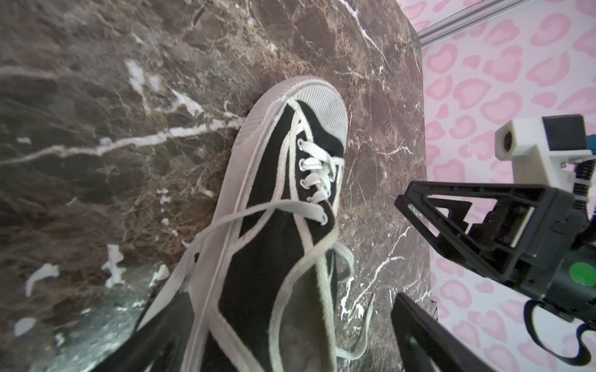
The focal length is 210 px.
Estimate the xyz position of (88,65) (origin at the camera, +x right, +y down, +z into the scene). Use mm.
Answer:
(-100, -56, 104)

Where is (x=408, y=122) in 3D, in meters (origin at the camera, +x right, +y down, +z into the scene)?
(0.268, -0.133, 0.468)

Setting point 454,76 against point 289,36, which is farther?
point 454,76

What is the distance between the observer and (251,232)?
0.123 m

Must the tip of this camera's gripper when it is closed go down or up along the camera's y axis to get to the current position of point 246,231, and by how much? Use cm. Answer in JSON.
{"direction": "up", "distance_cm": 2.5}

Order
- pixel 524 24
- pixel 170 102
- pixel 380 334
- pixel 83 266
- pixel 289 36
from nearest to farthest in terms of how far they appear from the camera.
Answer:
pixel 83 266 < pixel 170 102 < pixel 289 36 < pixel 380 334 < pixel 524 24

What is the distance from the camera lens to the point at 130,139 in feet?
0.378

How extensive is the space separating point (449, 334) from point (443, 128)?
2.249ft

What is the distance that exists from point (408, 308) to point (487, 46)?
736 millimetres

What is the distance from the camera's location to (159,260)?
0.405 feet

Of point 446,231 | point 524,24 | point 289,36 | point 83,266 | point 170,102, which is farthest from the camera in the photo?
point 524,24

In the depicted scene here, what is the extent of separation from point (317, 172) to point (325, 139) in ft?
0.117

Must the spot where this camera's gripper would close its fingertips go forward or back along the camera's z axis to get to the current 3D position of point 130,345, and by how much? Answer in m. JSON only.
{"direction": "back", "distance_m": 0.029}

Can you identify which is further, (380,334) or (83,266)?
(380,334)

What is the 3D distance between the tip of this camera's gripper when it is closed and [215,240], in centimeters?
5.6

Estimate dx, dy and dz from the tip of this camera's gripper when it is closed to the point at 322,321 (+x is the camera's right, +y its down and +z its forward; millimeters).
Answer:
(20, 21, 23)

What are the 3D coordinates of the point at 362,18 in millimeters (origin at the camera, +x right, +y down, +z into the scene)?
(113, -240, 320)

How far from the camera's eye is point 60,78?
97 mm

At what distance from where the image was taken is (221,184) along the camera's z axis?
15.2 centimetres

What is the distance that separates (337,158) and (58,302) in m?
0.185

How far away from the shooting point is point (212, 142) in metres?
0.148

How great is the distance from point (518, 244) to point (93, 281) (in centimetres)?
24.8

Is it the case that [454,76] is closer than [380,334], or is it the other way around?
[380,334]

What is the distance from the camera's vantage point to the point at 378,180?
34.5 centimetres

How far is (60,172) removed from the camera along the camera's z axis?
0.096 m

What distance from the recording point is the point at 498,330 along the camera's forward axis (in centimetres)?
53.5

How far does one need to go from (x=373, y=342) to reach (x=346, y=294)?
12.1 cm
